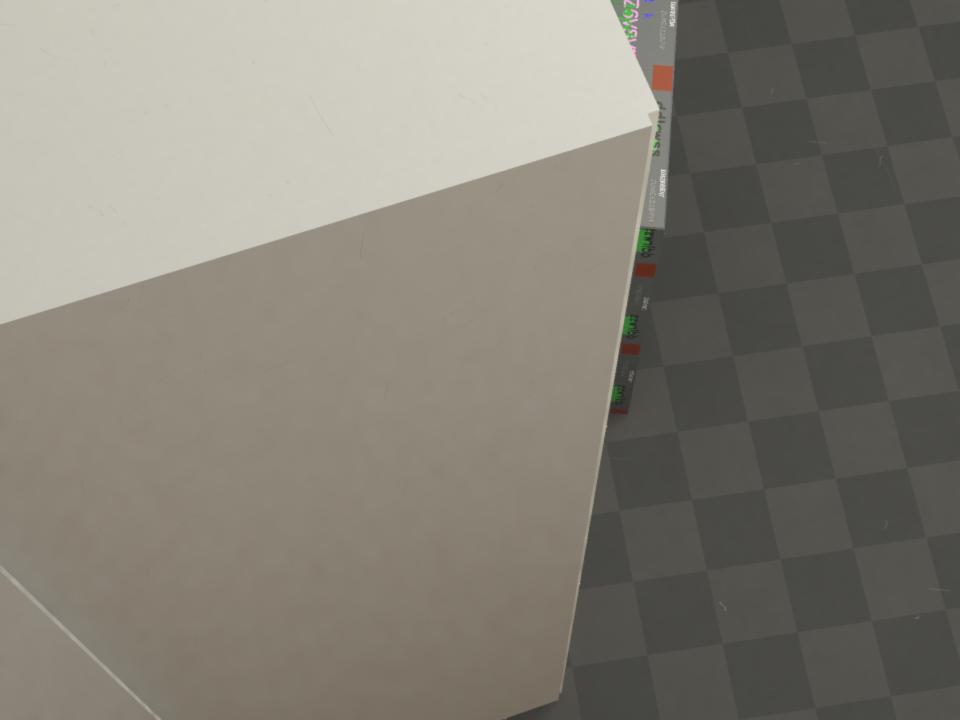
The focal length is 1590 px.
Along the camera's viewing axis, the point at (378, 288) is 42.5 centimeters out.
The image puts the point at (433, 396) at a depth of 50.6 centimeters.
Going straight from the point at (641, 490) to the point at (378, 288) covers 70.6 centimeters.
distance from the point at (469, 719) to the point at (626, 413) is roughly 25.1 centimeters
The point at (626, 413) has a depth from the camera of 112.9 centimeters.
From the viewpoint of this photo, the point at (469, 719) is 100.9 centimeters away.
The distance from the camera to the point at (329, 30) is 40.9 centimeters.
As for the point at (306, 622) and the point at (641, 490), the farther away is the point at (641, 490).
